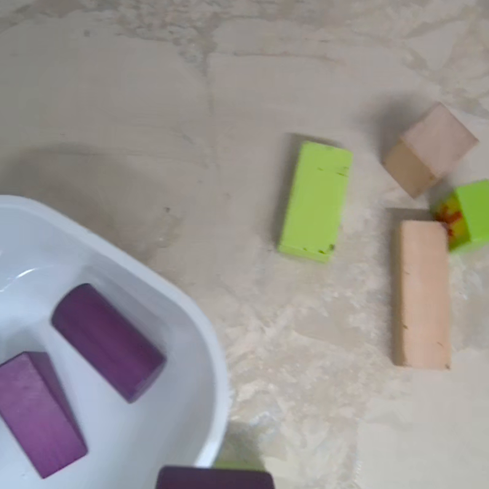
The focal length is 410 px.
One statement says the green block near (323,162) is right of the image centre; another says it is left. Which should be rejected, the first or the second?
The second
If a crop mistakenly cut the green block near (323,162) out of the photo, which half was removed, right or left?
Right
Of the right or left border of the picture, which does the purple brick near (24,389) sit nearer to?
Left
